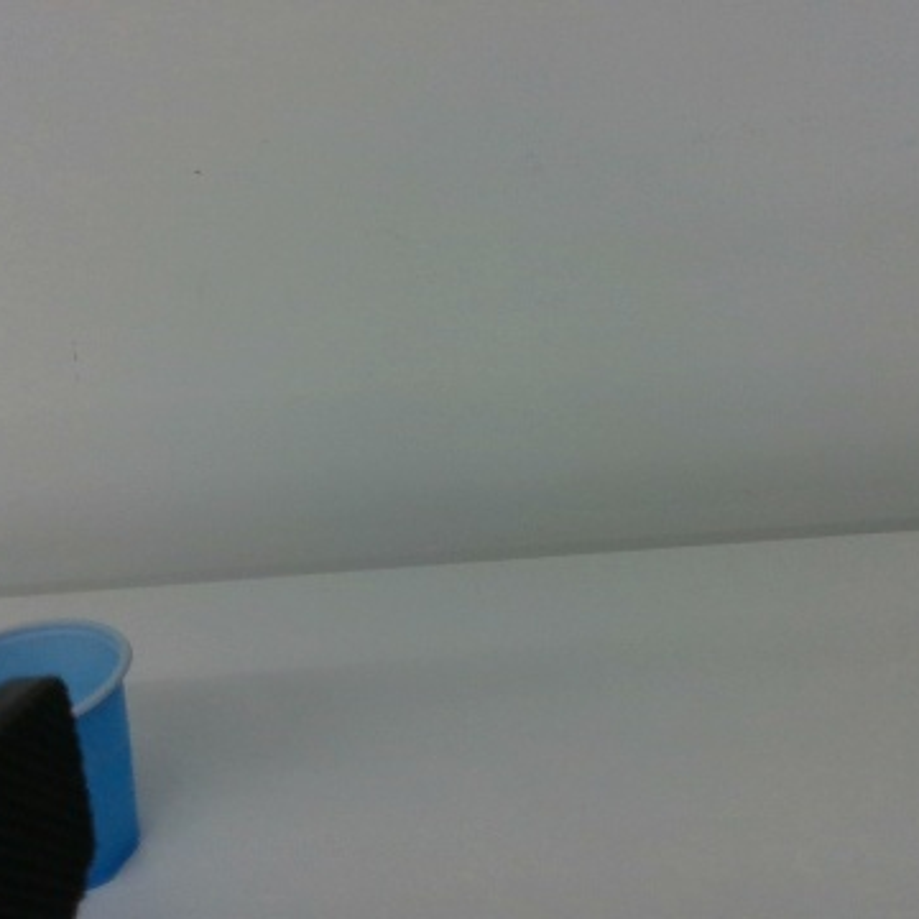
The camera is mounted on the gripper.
- offset from gripper axis to the cup at pixel (39, 741) (centimetres; use signs: + is left and up): 4.9, 0.8
- the cup at pixel (39, 741) distance from lens (centimetres): 11.0
